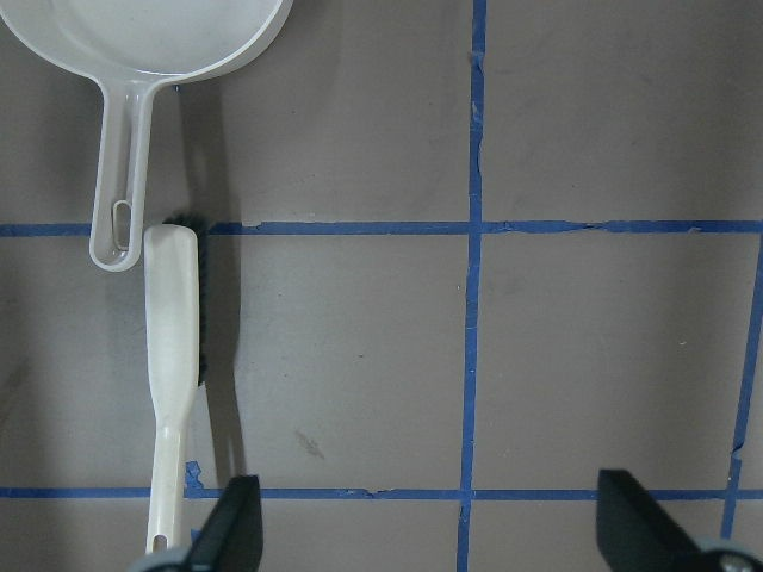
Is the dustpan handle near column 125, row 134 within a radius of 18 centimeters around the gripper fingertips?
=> No
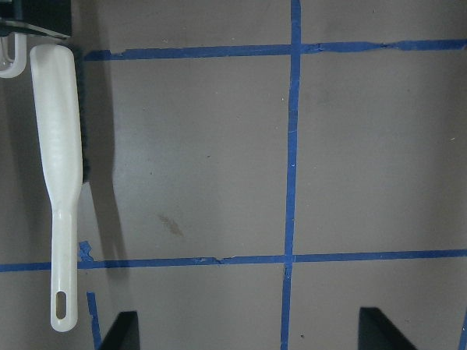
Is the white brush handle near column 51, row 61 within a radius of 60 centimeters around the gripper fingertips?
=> Yes
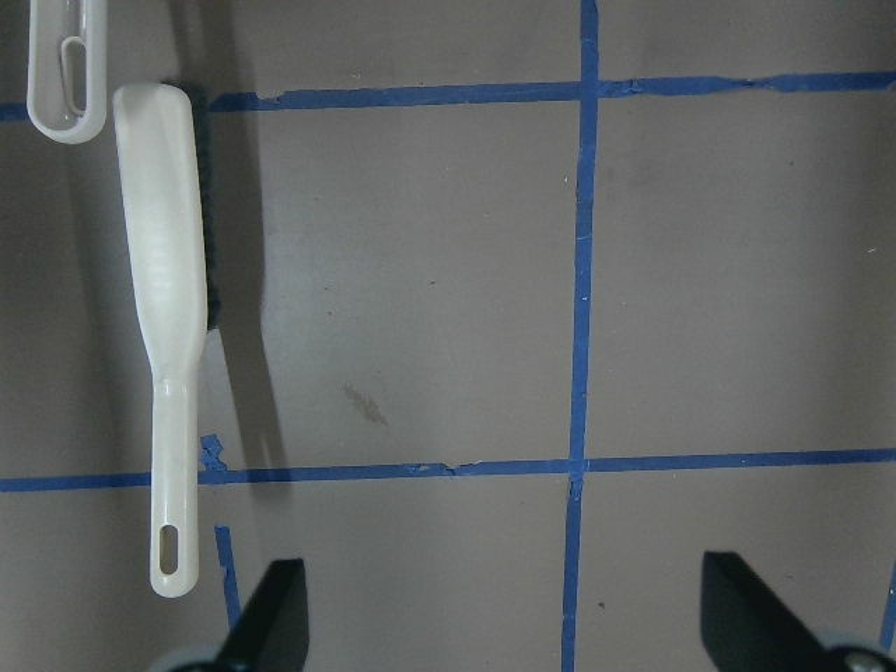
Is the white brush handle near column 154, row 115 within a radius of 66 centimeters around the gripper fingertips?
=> Yes
